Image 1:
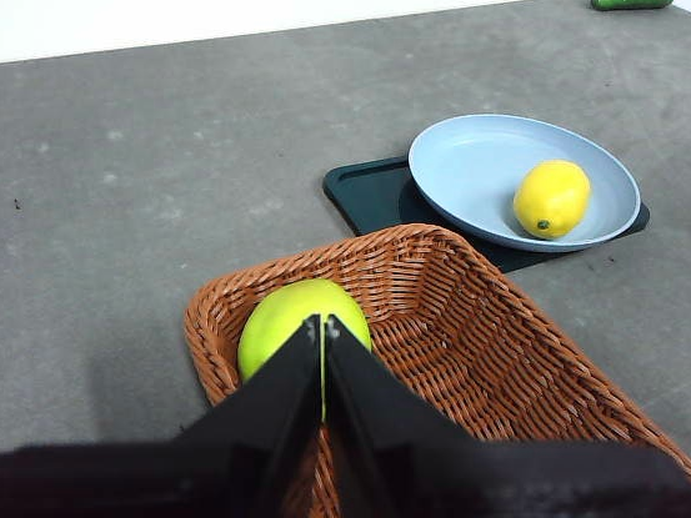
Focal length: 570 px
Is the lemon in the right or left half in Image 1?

right

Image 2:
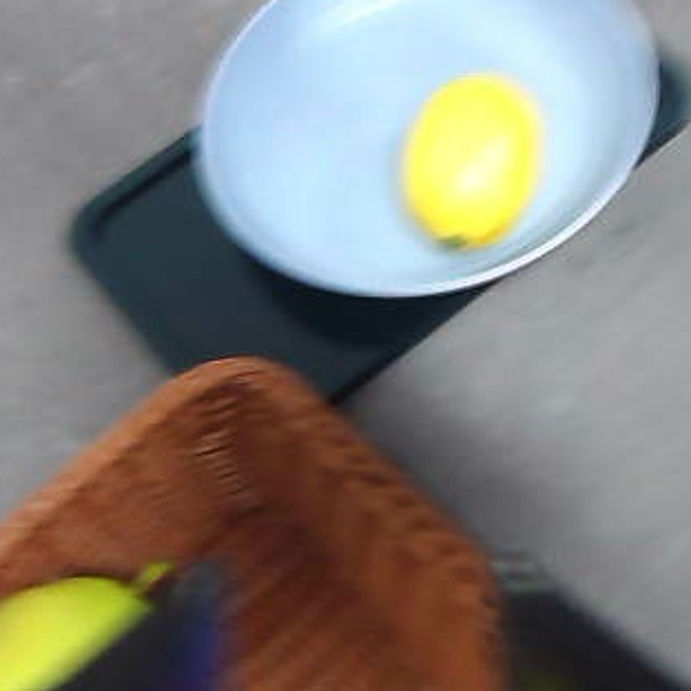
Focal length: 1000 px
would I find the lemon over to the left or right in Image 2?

right

